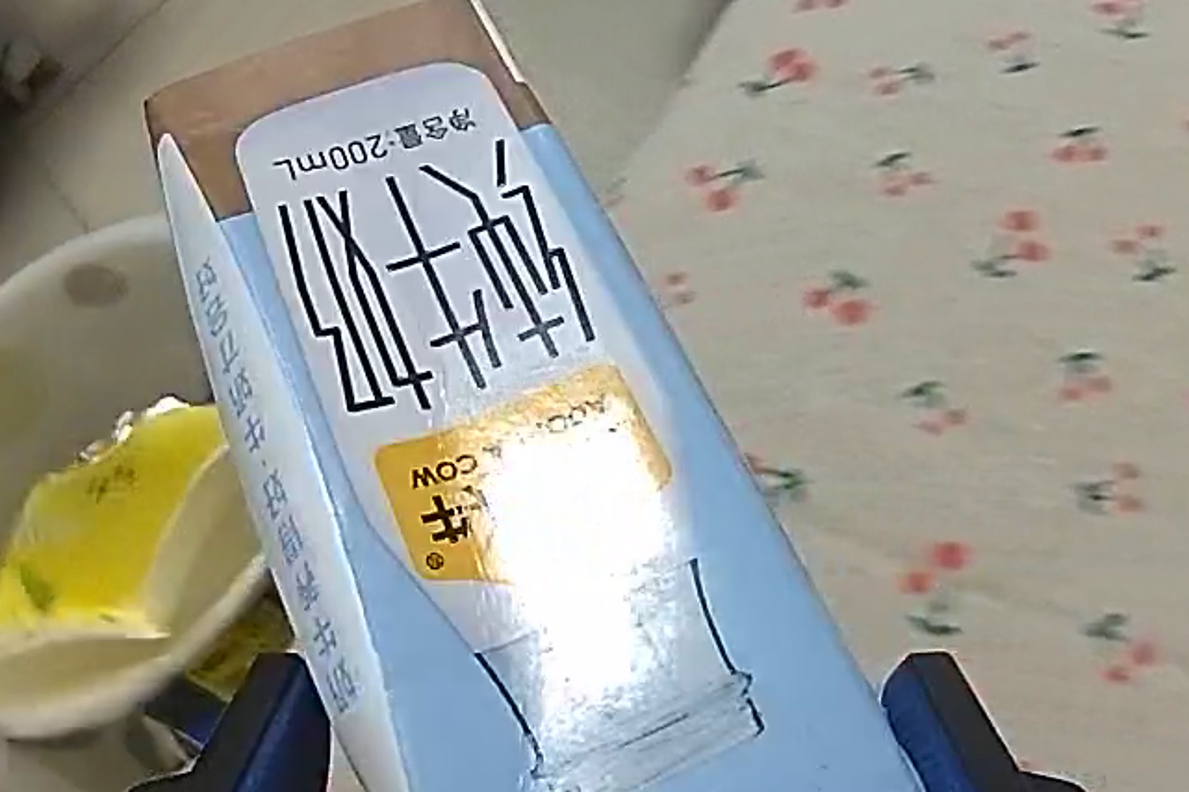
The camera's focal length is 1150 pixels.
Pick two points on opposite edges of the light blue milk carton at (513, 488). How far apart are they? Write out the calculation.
Real span ≈ 4.6 cm
Edges: (281, 585), (711, 407)
Span in pixels = sqrt((711 - 281)^2 + (585 - 407)^2) = 465 px
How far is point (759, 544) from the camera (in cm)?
10.6
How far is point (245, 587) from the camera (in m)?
0.313
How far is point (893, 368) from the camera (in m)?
0.234
